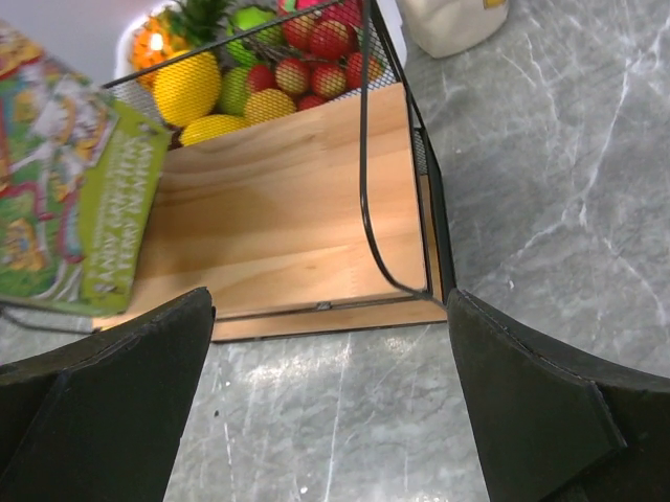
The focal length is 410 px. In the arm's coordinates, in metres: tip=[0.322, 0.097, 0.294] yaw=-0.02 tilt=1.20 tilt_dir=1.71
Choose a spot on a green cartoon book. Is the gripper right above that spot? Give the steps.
Green cartoon book: at (82, 156)
Where the gripper would land: (453, 346)
Gap right in the image ≈ -0.168 m
Gap up in the image ≈ 0.099 m
Image right, in the arm's axes = (cos(yaw), sin(yaw)) = (cos(-0.02), sin(-0.02)) = (1.000, -0.020)
Image up, in the arm's axes = (-sin(yaw), cos(yaw)) = (0.020, 1.000)
Move = gap right · image right + gap up · image up = -0.168 · (1.000, -0.020) + 0.099 · (0.020, 1.000) = (-0.166, 0.102) m
New position = tip + move = (0.322, 0.097) + (-0.166, 0.102) = (0.156, 0.199) m
Length of the move = √((-0.166)² + 0.102²) = 0.195 m
Lined up (within 0.02 m)? 0.195 ≥ 0.02, so no
